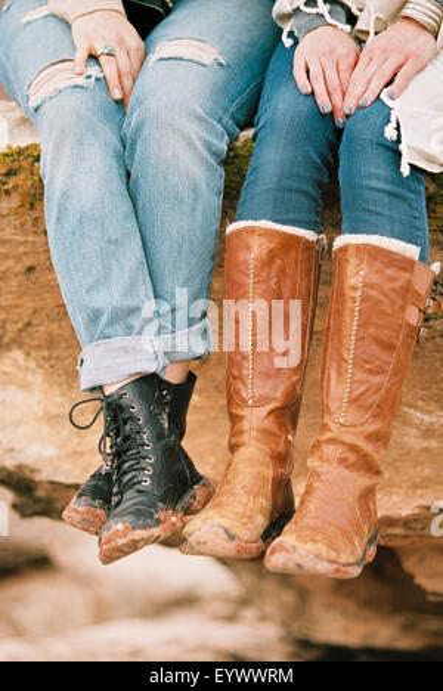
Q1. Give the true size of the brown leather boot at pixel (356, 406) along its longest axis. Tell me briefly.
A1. Around 0.43 metres, longest side.

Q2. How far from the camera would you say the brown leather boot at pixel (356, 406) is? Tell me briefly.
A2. The brown leather boot at pixel (356, 406) sits about 1.33 metres away.

